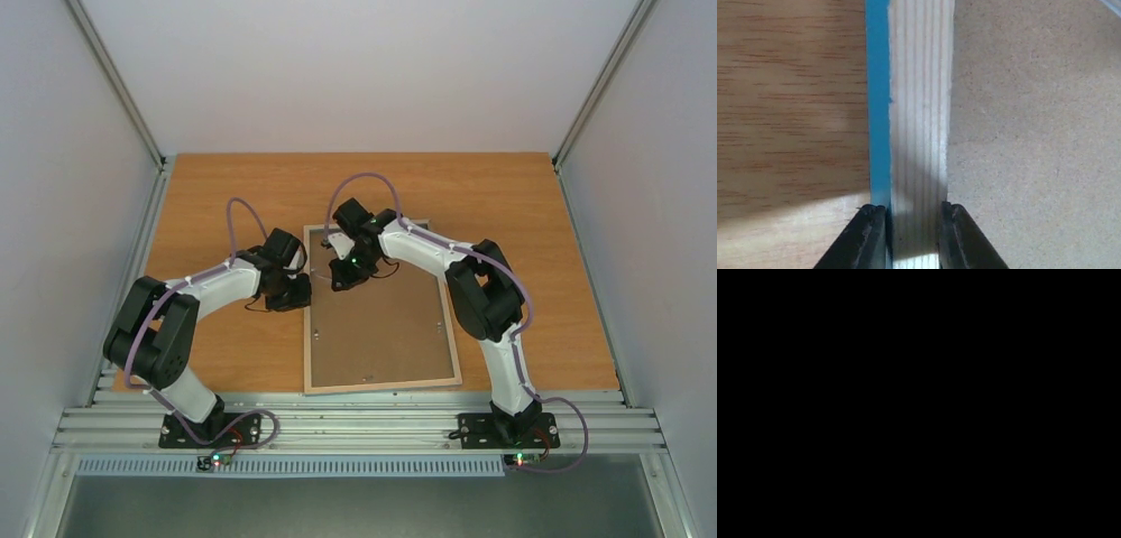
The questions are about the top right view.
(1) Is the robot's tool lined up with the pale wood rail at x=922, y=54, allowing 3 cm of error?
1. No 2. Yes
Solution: 1
